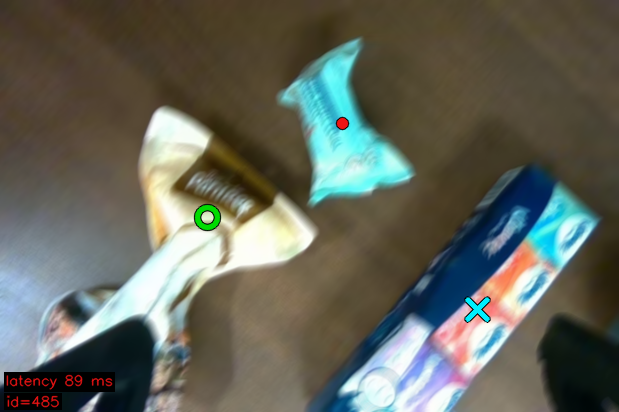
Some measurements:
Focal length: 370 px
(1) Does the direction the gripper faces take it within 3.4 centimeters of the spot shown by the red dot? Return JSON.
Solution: {"estimate": true}
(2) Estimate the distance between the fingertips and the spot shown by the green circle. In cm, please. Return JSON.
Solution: {"estimate_cm": 20.2}
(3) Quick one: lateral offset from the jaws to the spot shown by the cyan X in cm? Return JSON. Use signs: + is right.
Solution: {"right_cm": 8.5}
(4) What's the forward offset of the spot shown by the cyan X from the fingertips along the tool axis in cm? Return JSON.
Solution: {"estimate_cm": 14.2}
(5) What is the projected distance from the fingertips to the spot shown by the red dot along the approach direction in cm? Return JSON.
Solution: {"estimate_cm": 20.9}
